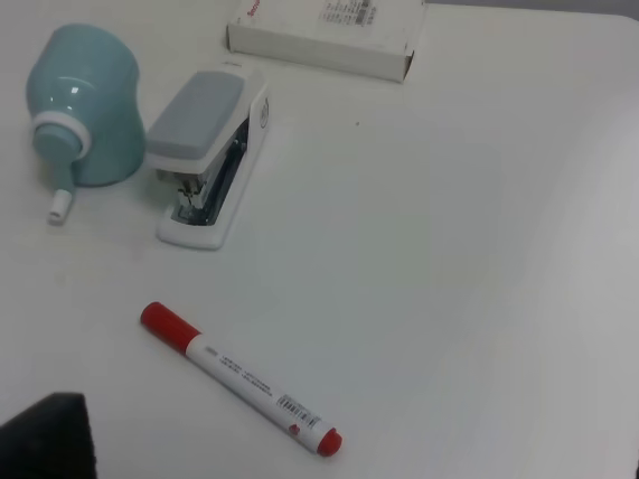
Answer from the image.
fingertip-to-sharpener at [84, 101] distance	15 inches
